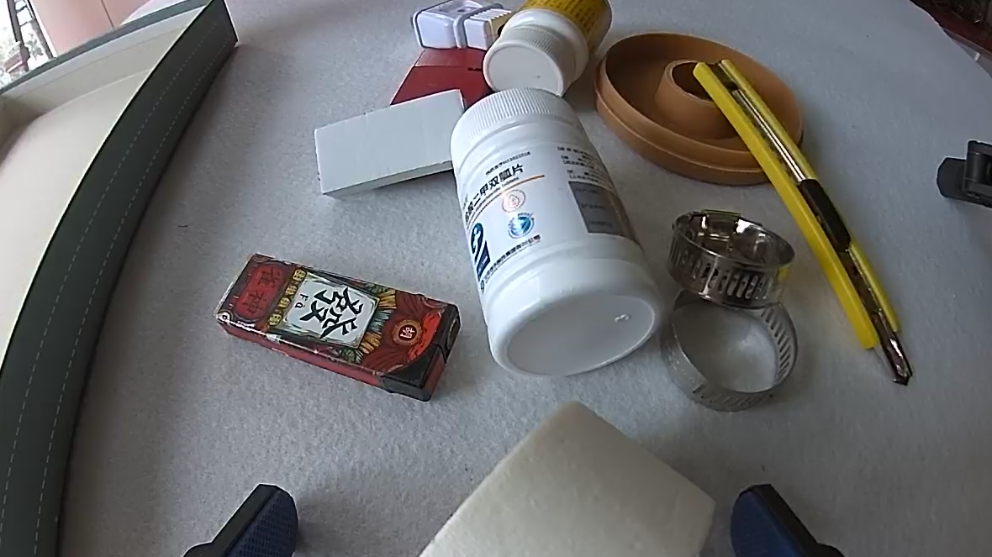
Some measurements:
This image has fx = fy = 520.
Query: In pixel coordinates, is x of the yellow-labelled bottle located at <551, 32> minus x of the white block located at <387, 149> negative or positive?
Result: positive
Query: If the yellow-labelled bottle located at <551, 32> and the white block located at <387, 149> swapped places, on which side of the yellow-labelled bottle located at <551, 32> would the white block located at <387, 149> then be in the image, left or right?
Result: right
